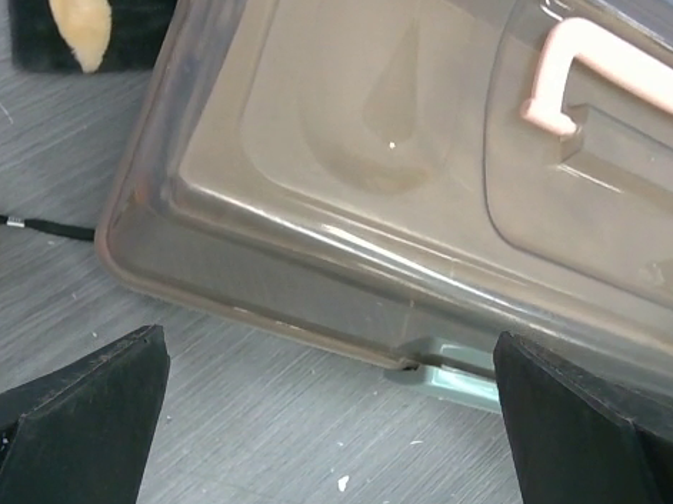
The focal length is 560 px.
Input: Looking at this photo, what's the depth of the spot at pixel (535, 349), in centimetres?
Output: roughly 12.7 cm
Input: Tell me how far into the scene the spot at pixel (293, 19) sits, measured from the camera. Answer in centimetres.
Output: roughly 20.9 cm
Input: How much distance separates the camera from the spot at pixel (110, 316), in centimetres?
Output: roughly 35.5 cm
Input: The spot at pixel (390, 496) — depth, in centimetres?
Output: roughly 40.2 cm
